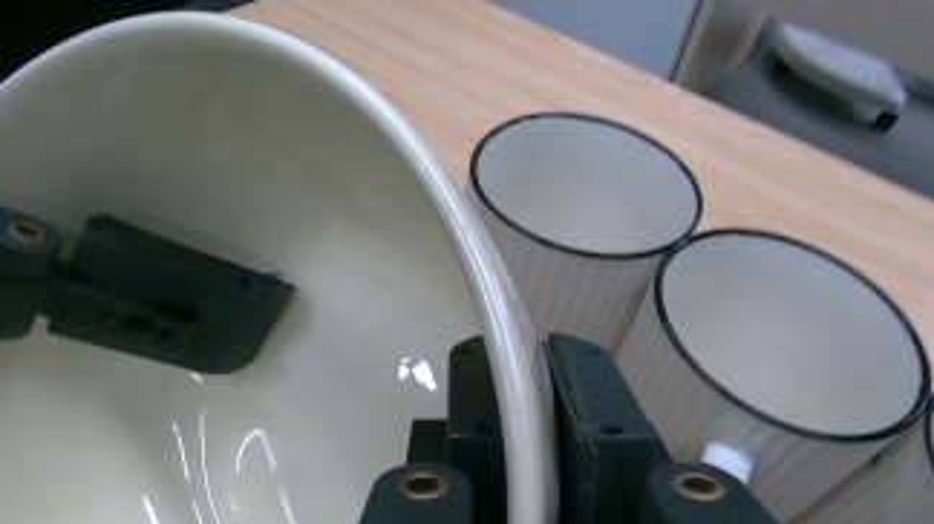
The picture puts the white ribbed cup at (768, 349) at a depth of 0.237 m.
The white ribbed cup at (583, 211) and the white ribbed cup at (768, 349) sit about 0.096 m from each other.
